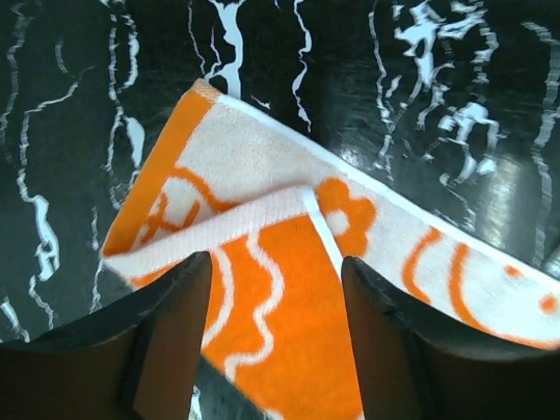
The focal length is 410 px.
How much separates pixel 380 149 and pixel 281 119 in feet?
0.19

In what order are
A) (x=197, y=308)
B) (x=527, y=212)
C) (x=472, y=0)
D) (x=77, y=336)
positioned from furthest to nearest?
(x=527, y=212) > (x=472, y=0) > (x=197, y=308) > (x=77, y=336)

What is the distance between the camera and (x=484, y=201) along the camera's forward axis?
0.748ft

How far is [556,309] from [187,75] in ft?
0.83

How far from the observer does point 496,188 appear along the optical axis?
0.23m

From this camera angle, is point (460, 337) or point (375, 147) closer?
point (460, 337)

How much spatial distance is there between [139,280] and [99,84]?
0.11 meters

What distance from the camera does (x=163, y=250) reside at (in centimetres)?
22.1

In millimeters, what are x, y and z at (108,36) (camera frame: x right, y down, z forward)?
(-89, -90, 210)

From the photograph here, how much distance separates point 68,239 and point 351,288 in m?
0.18

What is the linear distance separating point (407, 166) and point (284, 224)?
0.247ft

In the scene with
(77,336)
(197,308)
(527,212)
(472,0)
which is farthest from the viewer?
(527,212)

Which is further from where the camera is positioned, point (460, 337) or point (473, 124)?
point (473, 124)

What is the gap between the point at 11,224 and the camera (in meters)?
0.24

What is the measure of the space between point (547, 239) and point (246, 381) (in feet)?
0.65

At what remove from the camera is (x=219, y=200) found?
0.23 m

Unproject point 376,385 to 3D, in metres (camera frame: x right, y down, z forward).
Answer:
(0.024, 0.043, 0.099)

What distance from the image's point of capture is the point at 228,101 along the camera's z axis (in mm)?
216

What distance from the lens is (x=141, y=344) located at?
7.5 cm

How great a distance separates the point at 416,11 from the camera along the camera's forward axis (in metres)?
0.20

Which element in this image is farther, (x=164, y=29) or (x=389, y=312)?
(x=164, y=29)

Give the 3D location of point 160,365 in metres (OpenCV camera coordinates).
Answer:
(-0.026, 0.033, 0.086)

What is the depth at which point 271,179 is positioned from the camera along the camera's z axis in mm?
226
